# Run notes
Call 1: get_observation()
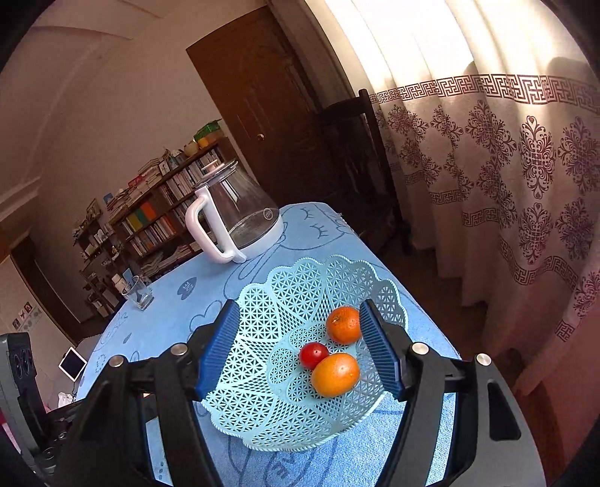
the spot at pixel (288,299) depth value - 11.4 inches
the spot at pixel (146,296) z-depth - 20.7 inches
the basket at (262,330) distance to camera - 10.9 inches
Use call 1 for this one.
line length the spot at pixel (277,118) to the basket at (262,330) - 74.6 inches
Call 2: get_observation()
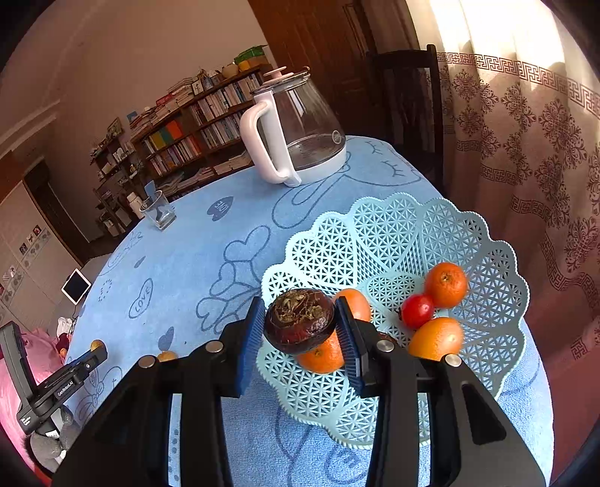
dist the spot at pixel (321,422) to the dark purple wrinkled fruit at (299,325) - 2.8 inches
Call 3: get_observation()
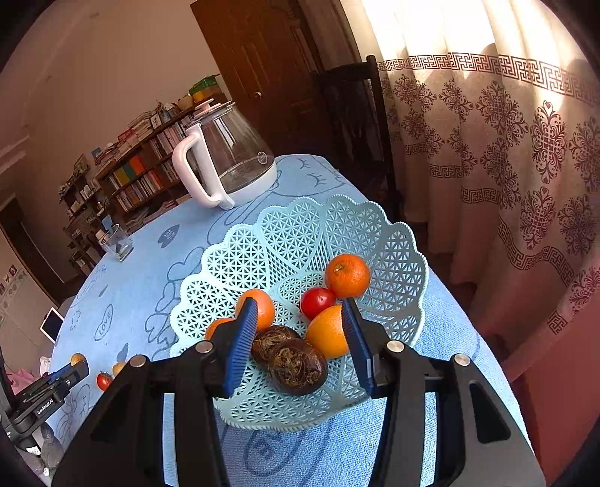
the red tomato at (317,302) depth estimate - 7.0 inches
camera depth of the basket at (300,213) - 9.8 inches
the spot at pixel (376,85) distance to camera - 31.7 inches
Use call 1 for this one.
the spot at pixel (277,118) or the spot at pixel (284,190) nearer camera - the spot at pixel (277,118)
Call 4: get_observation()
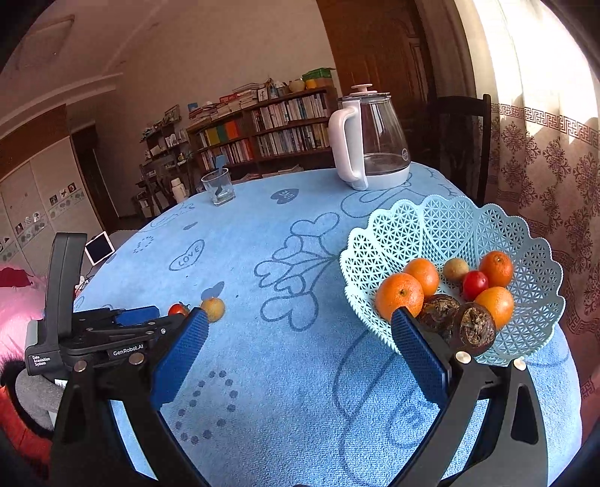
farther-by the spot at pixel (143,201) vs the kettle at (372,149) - 107.4 inches
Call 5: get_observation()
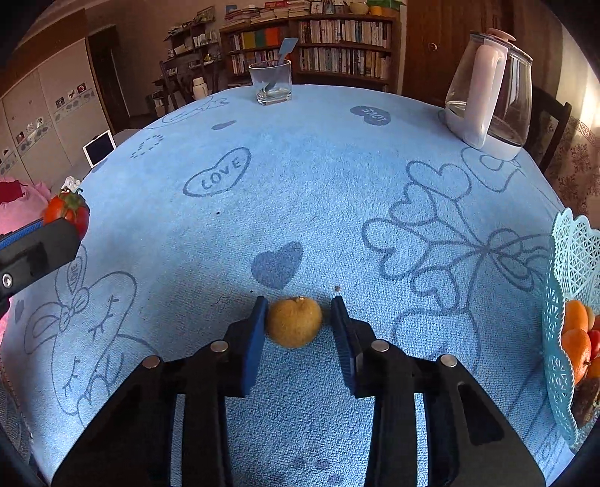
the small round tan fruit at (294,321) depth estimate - 4.1 inches
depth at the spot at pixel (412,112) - 12.0 inches
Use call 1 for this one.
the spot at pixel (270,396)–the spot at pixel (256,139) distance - 77.9 inches
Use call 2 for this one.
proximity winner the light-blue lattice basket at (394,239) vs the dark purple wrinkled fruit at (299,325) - the dark purple wrinkled fruit
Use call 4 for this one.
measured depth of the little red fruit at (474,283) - 6.2 inches
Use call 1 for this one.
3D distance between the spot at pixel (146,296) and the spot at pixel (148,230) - 77.7 inches
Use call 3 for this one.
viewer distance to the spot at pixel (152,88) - 54.5 inches
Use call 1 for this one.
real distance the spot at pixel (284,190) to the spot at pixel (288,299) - 73.2 inches
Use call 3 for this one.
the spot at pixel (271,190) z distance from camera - 16.6 inches
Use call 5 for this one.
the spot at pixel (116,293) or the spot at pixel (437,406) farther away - the spot at pixel (116,293)
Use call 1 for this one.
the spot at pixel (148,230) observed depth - 81.9 inches
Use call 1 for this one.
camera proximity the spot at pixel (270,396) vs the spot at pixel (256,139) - the spot at pixel (270,396)
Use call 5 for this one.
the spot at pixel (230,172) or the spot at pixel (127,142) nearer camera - the spot at pixel (230,172)
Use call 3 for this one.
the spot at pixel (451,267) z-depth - 30.0 inches
